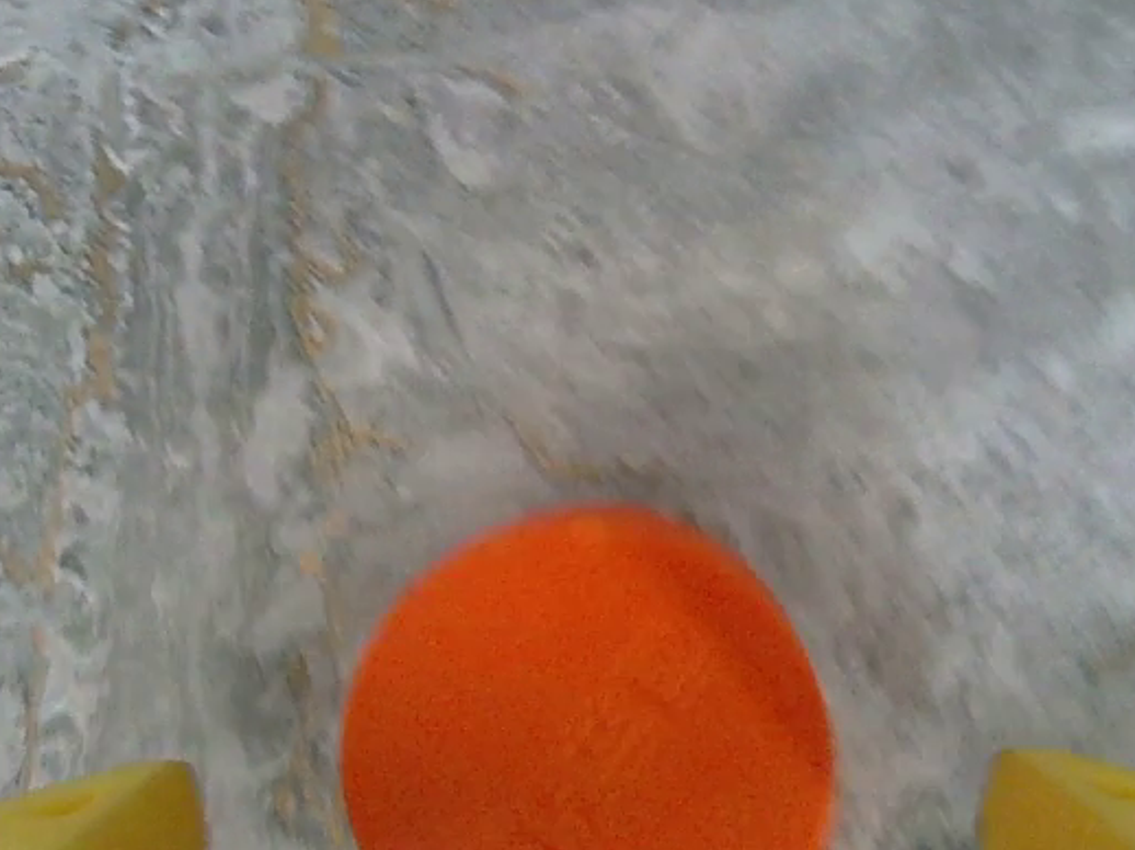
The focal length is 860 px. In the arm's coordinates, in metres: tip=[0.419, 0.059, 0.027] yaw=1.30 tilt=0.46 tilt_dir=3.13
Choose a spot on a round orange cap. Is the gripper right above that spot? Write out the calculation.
Round orange cap: at (588, 748)
Going straight down, the gripper lands at: (593, 798)
Gap right in the image: about 0.001 m
Gap up in the image: about 0.008 m
Image right, in the arm's axes = (cos(yaw), sin(yaw)) = (cos(1.30), sin(1.30)) = (0.267, 0.964)
Image up, in the arm's axes = (-sin(yaw), cos(yaw)) = (-0.964, 0.267)
Move = gap right * image right + gap up * image up = 0.001 * (0.267, 0.964) + 0.008 * (-0.964, 0.267) = (-0.007, 0.003) m
Goal = tip + move = (0.419, 0.059) + (-0.007, 0.003) = (0.412, 0.062) m
Distance to move = sqrt((-0.007)^2 + 0.003^2) = 0.008 m
Lined up (within 0.02 m)? 0.008 < 0.02, so yes
